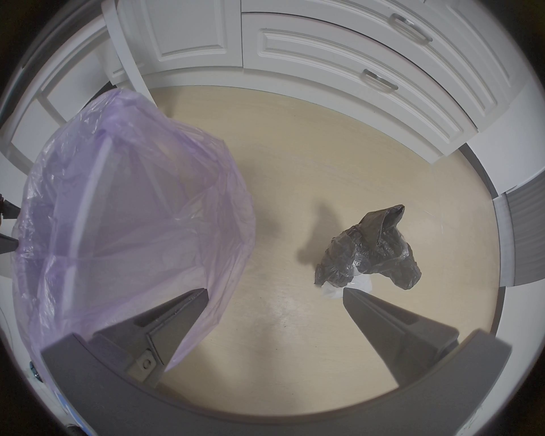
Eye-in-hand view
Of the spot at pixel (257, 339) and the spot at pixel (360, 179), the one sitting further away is the spot at pixel (360, 179).
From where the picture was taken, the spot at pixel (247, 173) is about 32 centimetres away.
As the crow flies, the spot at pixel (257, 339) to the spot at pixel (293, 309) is 9 centimetres.
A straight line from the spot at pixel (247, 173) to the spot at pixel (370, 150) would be 37 centimetres long.
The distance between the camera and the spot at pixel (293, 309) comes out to 25 centimetres.
